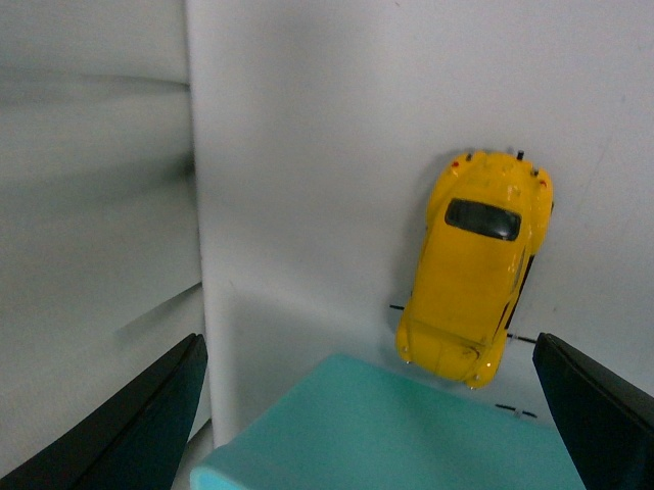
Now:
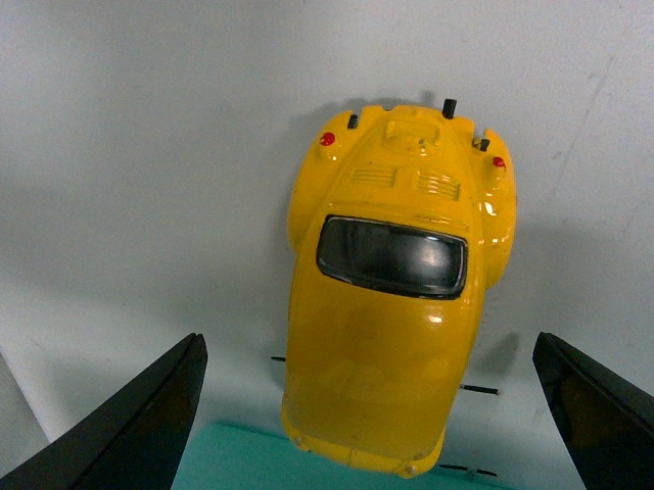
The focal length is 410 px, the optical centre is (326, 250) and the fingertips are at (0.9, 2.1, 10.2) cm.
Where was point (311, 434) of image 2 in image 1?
[420, 325]
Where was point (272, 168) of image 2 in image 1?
[419, 181]
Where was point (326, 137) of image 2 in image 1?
[454, 163]
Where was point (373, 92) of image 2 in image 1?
[480, 145]
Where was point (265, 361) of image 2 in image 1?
[385, 308]
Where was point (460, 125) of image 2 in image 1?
[525, 164]
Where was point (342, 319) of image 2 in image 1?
[453, 247]
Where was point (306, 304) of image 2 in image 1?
[436, 239]
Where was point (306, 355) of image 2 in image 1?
[431, 265]
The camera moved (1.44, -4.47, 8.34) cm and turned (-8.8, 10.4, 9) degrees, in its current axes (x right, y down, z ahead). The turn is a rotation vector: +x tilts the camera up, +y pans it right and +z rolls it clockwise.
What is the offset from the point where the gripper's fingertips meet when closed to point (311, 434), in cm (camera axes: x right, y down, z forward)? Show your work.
In image 1: (420, 325)
Lens distortion: small
With the camera's turn undone = (420, 325) rotated by (8.8, -10.4, -9) degrees = (349, 251)
Shift in y = 251 - 434 = -183 px
Pixels from centre = 251 - 250 = 1 px
Depth = (focal length * move down - pixels from centre * move ahead) / shift = (410 * (-4.47) - 1 * 8.34) / (-183) = (-1832.7 - 8.34) / (-183) = -1841.04 / (-183) = 10.1 cm
Right of the camera = (x - centre x) * depth / focal length = (311 - 326) * 10.1 / 410 = -0.4 cm
Down from the camera = (y - centre y) * depth / focal length = (434 - 250) * 10.1 / 410 = 4.5 cm
From the fingertips = (right, down, depth) - fingertips = (-0.4, 4.5, 10.1) - (0.9, 2.1, 10.2) = (-1.3, 2.4, -0.1) cm
Is that point where the fingertips would close? no
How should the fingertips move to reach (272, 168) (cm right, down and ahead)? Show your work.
In image 1: (419, 181)
Lens distortion: small
With the camera's turn undone = (419, 181) rotated by (8.8, -10.4, -9) degrees = (328, 108)
Shift in y = 108 - 168 = -60 px
Pixels from centre = 108 - 250 = -142 px
Depth = (focal length * move down - pixels from centre * move ahead) / shift = (410 * (-4.47) - (-142) * 8.34) / (-60) = (-1832.7 - (-1184.28)) / (-60) = -648.42 / (-60) = 10.8 cm
Right of the camera = (x - centre x) * depth / focal length = (272 - 326) * 10.8 / 410 = -1.4 cm
Down from the camera = (y - centre y) * depth / focal length = (168 - 250) * 10.8 / 410 = -2.2 cm
From the fingertips = (right, down, depth) - fingertips = (-1.4, -2.2, 10.8) - (0.9, 2.1, 10.2) = (-2.3, -4.3, 0.6) cm
Is that point where the fingertips would close? no
